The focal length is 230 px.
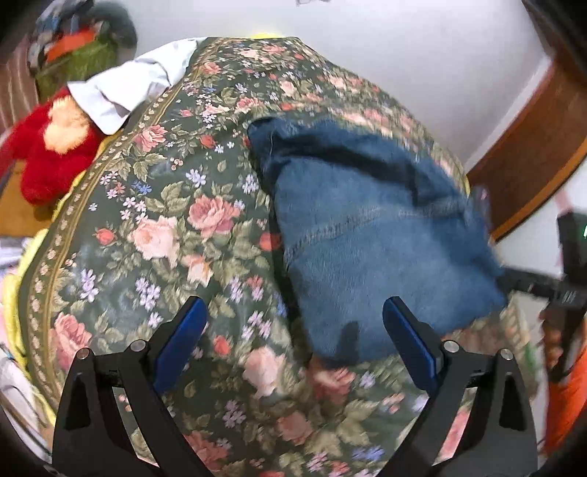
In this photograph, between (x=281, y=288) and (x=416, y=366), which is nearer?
(x=416, y=366)

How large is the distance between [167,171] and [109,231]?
0.379ft

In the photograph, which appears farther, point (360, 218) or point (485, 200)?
point (485, 200)

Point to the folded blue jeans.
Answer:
[367,250]

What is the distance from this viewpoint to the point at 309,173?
23.2cm

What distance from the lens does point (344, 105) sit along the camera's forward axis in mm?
419

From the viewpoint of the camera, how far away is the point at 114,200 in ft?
0.614

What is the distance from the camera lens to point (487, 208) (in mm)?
1252

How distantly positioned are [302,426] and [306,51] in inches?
32.23

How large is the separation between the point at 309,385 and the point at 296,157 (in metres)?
0.245

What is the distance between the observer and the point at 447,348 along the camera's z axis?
0.062 metres

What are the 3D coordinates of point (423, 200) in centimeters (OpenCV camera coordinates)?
(13.3, -3.7, 20.3)

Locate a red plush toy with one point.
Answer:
(48, 154)

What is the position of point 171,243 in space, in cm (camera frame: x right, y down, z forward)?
(-12.9, 0.8, 21.1)

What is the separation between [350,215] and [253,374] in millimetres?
179

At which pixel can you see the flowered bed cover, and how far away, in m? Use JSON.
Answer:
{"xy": [165, 228], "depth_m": 0.216}

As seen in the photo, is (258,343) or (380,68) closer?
(258,343)

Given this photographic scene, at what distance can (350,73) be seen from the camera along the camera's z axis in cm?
58.3

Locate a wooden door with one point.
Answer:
(532,147)

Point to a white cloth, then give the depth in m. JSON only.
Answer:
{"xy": [128, 84], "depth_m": 0.297}

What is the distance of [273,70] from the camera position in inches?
17.40

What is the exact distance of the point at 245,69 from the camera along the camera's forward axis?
0.416 metres
